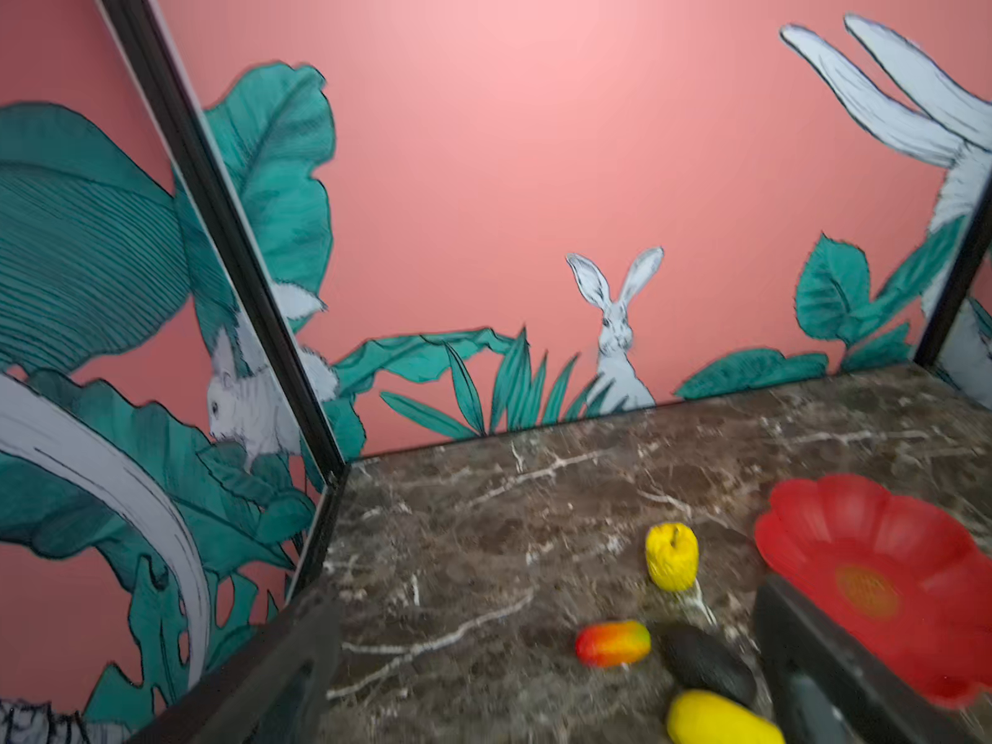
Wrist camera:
> Give an estimate of the distance between the bumpy yellow fruit near (671, 546) and the fruit bowl near (886, 562). (Unit: cm) Use a full sentence.
The distance from the bumpy yellow fruit near (671, 546) to the fruit bowl near (886, 562) is 27.7 cm.
> Please work out how wide the bumpy yellow fruit near (671, 546) is. (Unit: cm) Use a full sentence.
From the image, the width of the bumpy yellow fruit near (671, 546) is estimated at 5.9 cm.
> Quick one: depth of the bumpy yellow fruit near (671, 546)? (Unit: cm) Use a full sentence.
From the lens, the bumpy yellow fruit near (671, 546) is about 49.4 cm away.
> Range to the fruit bowl? (Unit: cm) Use a full sentence.
From the lens, the fruit bowl is about 51.8 cm away.
